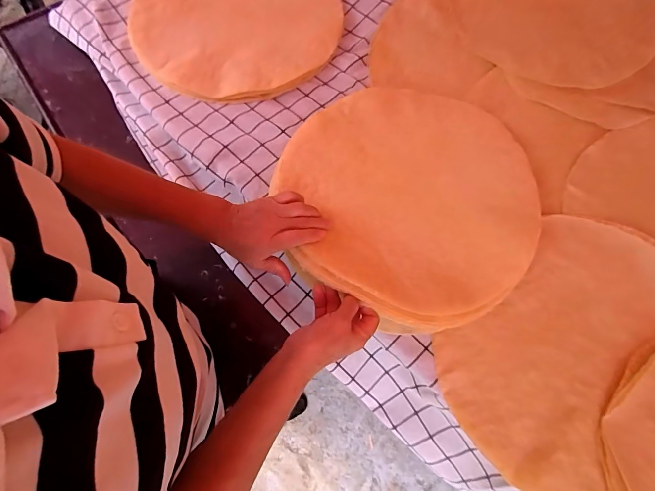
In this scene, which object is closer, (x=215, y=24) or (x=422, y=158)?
(x=422, y=158)

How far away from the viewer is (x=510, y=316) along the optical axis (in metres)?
0.455

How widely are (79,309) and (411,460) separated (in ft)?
3.763

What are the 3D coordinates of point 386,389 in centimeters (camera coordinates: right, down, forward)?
(8.8, 21.3, 51.2)

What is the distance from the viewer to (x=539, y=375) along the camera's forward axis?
0.430 m

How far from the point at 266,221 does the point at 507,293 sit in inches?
12.67

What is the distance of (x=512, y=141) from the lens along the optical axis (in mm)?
518

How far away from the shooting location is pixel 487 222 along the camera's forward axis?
47.5 centimetres

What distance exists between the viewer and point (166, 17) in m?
0.614

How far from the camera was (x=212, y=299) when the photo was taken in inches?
20.12

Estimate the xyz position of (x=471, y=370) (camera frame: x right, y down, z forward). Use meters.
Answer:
(0.180, 0.156, 0.432)

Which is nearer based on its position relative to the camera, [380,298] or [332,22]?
[380,298]

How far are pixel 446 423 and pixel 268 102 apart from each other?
547 mm

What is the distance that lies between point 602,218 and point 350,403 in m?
0.892

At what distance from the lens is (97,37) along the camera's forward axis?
61.3 cm

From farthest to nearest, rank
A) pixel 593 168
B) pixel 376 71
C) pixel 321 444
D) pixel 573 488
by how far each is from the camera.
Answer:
1. pixel 321 444
2. pixel 376 71
3. pixel 593 168
4. pixel 573 488

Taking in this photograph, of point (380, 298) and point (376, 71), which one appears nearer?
point (380, 298)

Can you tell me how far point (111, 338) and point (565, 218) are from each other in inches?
21.50

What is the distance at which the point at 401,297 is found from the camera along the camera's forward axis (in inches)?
16.46

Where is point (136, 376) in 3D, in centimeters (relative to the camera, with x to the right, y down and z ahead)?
(-11.2, 7.7, 20.7)

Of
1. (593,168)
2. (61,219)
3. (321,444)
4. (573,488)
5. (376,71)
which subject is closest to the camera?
(61,219)

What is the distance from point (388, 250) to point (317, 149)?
0.605 feet

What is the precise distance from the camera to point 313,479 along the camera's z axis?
1.068 metres
